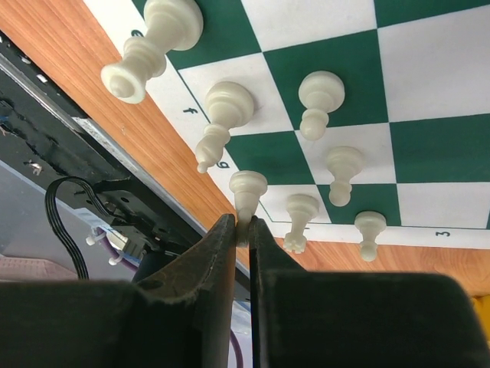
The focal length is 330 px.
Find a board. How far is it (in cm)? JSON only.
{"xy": [458, 115], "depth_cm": 11.1}
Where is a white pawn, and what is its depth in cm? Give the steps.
Pixel: (320, 87)
Endpoints: (321, 71), (321, 136)
Span in pixels = 136 − 71 = 65 px
Physical span ≈ 2.3 cm
Depth = focal length × physical span ÷ span in pixels = 330 × 2.3 ÷ 65 = 11.7 cm
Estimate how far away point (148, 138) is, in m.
0.17
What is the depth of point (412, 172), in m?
0.14
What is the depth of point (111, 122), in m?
0.17
